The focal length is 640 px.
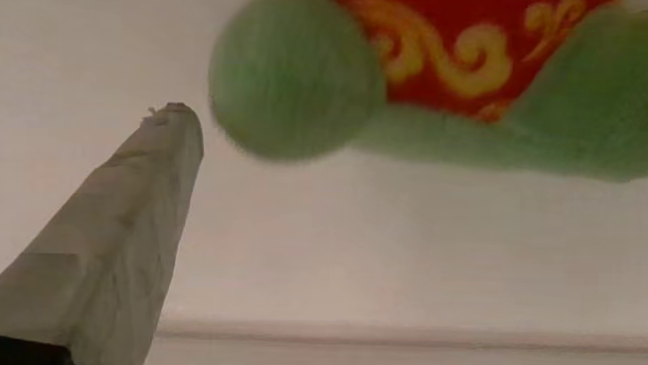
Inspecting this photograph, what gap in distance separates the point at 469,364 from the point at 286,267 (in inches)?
2.55

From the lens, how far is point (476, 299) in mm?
190

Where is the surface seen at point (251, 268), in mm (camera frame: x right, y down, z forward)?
(-23, 27, 208)

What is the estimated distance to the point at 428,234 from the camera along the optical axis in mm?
193

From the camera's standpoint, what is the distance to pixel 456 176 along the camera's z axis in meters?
0.189

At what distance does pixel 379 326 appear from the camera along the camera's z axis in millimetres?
200

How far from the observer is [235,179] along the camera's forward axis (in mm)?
207

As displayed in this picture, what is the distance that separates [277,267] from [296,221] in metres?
0.016

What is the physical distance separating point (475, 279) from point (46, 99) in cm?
15.2

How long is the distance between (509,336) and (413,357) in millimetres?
31

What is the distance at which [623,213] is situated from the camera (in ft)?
0.584

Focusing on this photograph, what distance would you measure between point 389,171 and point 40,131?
0.390ft

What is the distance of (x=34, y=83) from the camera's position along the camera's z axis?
0.724 feet

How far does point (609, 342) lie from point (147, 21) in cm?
17.1

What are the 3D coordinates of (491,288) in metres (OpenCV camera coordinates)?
(0.050, 0.032, 0.189)

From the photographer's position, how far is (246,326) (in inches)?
8.28

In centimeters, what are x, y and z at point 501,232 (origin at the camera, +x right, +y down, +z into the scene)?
(5.3, 1.5, 18.7)

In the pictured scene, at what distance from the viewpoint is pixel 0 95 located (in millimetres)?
225
